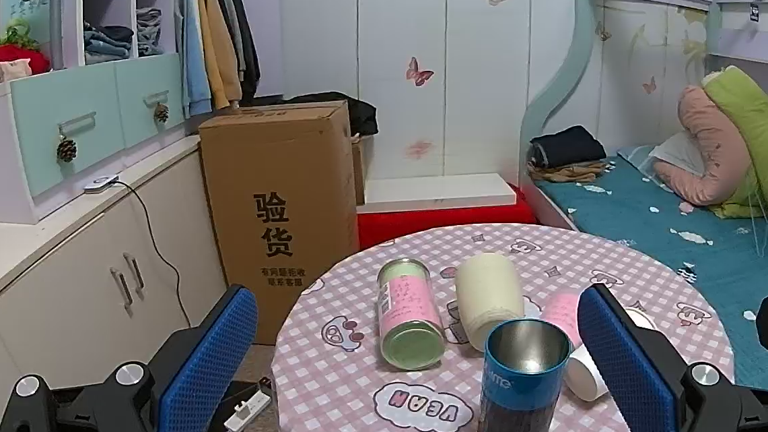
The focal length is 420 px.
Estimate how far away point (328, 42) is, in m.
1.775
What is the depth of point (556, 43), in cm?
184.1
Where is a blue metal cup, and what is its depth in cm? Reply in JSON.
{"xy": [521, 385], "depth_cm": 25.9}
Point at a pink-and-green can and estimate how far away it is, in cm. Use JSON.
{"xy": [407, 312], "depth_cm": 40.3}
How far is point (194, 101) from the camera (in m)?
1.226
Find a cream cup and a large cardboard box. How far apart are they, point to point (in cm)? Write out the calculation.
Cream cup: at (489, 297), depth ≈ 42.3 cm
Large cardboard box: at (281, 203), depth ≈ 122.0 cm
Offset in the image plane ≈ 49.5 cm
Depth offset = 122.0 − 42.3 = 79.7 cm
Total distance = √(offset in the image plane² + depth offset²) = √(49.5² + 79.7²) = 93.8 cm
